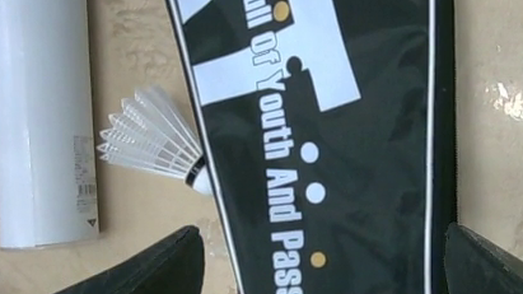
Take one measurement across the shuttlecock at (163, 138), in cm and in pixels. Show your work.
True size ≈ 4.6 cm
Opposite edges: (153, 172), (175, 104)
Size in pixels = sqrt((175 - 153)^2 + (172 - 104)^2) = 71 px
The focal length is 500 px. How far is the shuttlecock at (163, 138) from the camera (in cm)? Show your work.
Depth = focal length * true size / size in pixels = 500 * 4.6 / 71 = 32.4 cm
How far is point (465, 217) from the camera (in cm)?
27.9
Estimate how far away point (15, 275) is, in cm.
43.0
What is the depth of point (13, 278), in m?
0.431
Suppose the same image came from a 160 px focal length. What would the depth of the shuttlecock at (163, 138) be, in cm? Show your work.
Depth = focal length * true size / size in pixels = 160 * 4.6 / 71 = 10.4 cm
